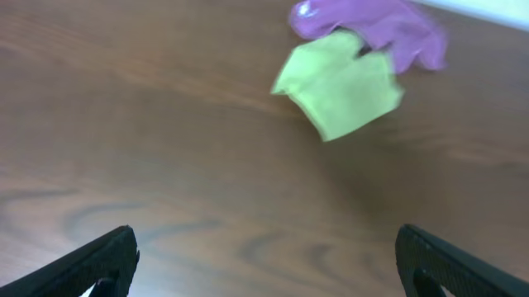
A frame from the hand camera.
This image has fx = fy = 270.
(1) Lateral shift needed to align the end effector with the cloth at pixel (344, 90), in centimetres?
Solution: It's 12.5cm to the right.
